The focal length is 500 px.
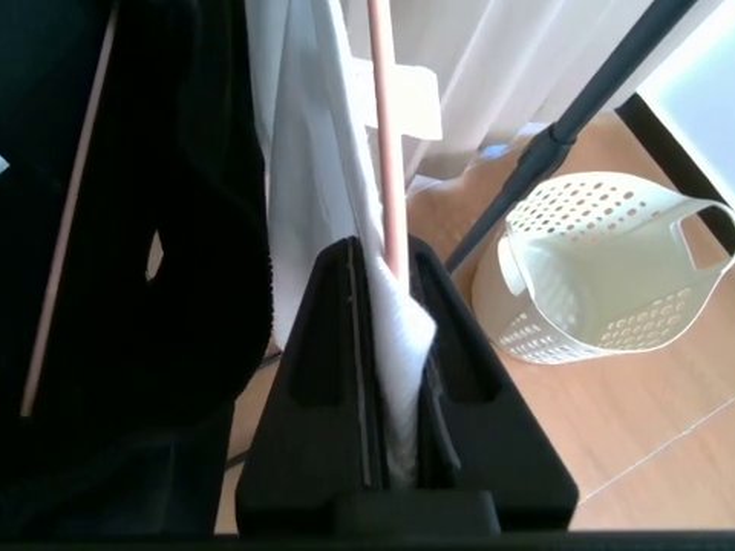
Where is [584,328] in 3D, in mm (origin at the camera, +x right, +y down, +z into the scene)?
(513, 126, 1204)

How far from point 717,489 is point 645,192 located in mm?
683

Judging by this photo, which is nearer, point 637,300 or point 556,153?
point 556,153

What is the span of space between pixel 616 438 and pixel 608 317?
0.905ft

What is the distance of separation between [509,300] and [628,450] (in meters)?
0.507

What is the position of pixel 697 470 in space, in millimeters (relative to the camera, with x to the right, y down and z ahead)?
(738, 439, 1144)

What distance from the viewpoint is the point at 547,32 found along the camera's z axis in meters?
0.900

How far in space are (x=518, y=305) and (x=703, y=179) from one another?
818 mm

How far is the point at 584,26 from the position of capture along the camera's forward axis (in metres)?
0.941

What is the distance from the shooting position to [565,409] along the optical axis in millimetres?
1165

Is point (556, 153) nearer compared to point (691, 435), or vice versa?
point (556, 153)

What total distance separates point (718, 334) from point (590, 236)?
423 millimetres

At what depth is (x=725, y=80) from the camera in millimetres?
1226

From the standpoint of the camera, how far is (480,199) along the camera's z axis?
134.8 centimetres

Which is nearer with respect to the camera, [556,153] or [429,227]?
[556,153]

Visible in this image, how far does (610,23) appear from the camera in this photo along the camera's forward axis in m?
0.987

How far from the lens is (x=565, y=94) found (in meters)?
1.220

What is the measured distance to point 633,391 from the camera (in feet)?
3.933

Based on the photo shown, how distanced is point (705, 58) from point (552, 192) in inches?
23.65

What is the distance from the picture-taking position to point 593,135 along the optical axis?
1.484 metres

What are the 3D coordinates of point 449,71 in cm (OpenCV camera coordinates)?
(13.3, -33.4, 81.6)
